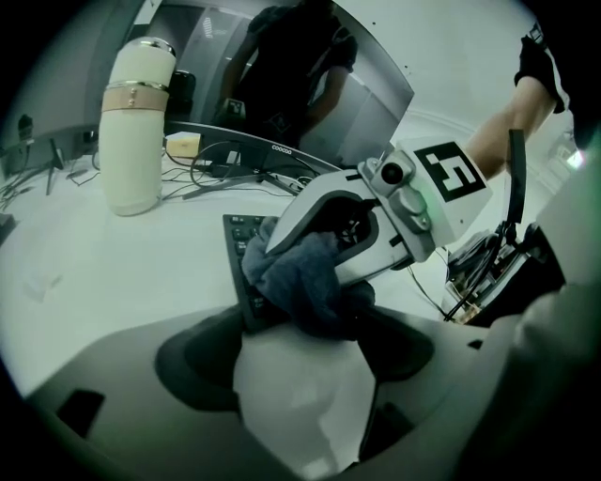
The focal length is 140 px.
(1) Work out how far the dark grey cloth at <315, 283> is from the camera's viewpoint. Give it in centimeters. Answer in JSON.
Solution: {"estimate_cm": 9.9}
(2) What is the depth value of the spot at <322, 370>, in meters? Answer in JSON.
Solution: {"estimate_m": 0.084}
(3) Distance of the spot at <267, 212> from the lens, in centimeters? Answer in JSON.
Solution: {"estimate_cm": 24.8}
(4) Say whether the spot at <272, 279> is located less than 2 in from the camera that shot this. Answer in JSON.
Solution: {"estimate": false}
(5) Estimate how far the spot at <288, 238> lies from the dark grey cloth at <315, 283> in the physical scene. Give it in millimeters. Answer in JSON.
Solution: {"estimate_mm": 43}
